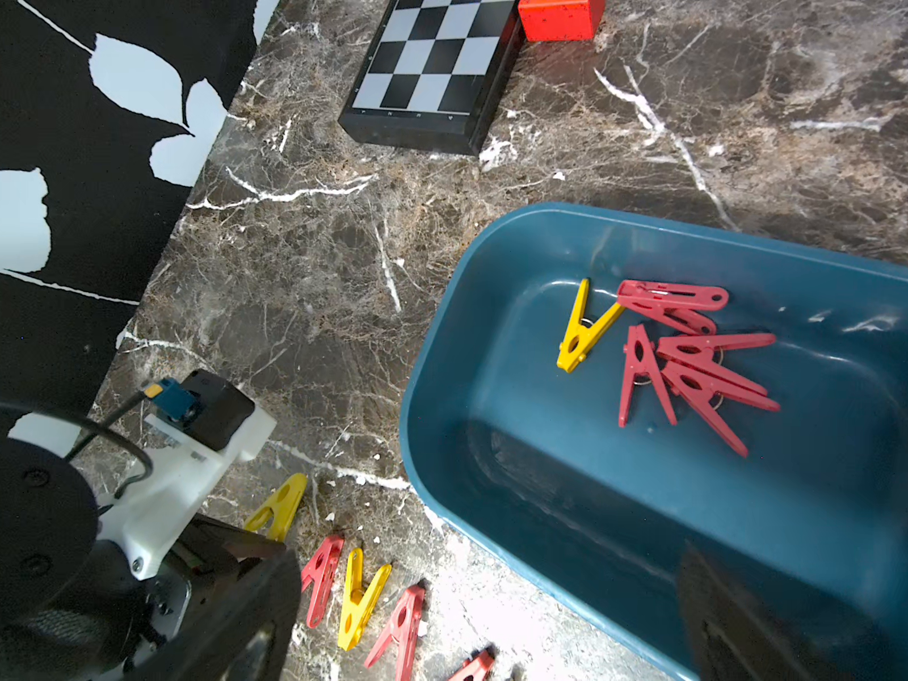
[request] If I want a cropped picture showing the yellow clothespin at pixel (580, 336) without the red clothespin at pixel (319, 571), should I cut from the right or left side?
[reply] left
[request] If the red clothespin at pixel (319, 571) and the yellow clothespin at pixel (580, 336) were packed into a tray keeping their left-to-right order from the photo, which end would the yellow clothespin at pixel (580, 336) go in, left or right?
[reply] right
